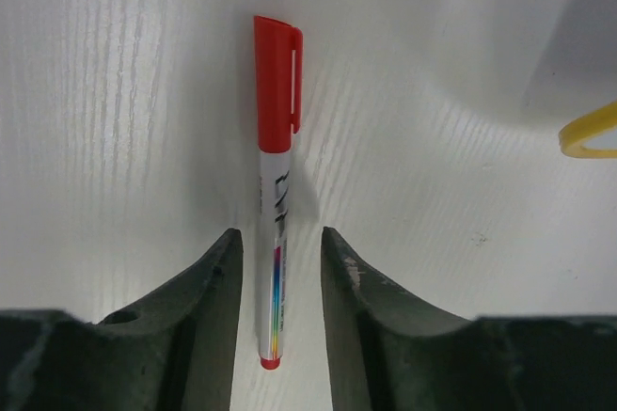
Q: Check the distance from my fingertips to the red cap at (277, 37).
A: Roughly 3 inches
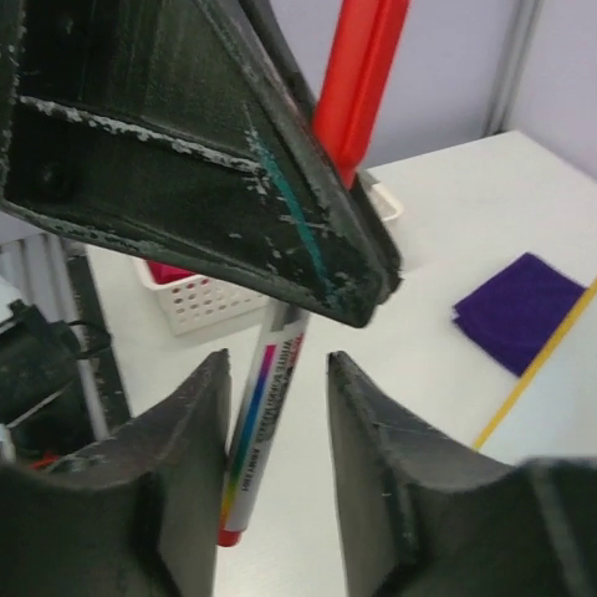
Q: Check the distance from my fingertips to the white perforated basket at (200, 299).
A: Roughly 17 inches
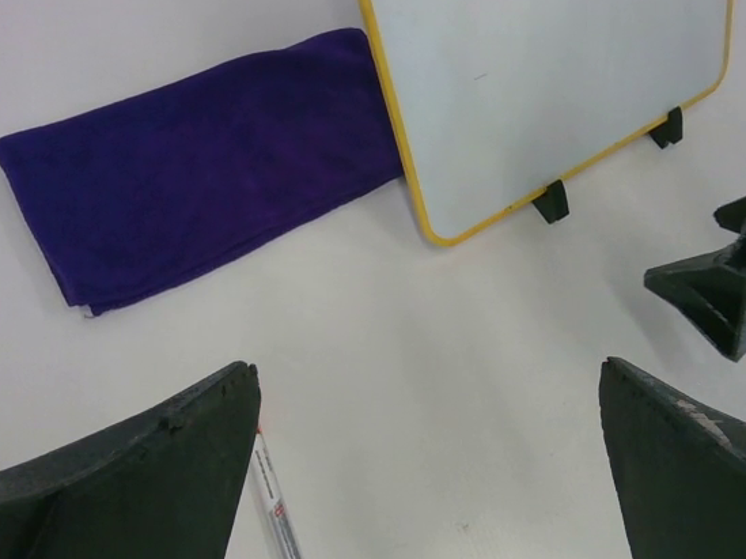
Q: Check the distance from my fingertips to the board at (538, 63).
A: Roughly 13 inches
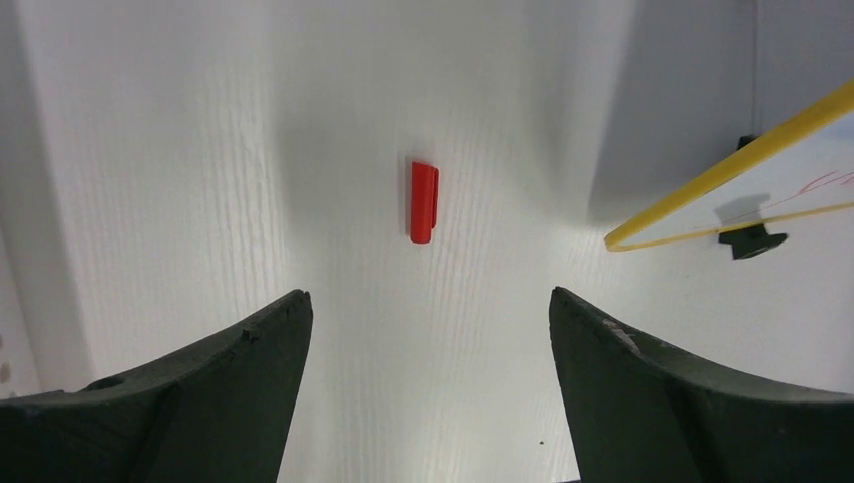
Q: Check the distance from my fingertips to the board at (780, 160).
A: Roughly 5 inches
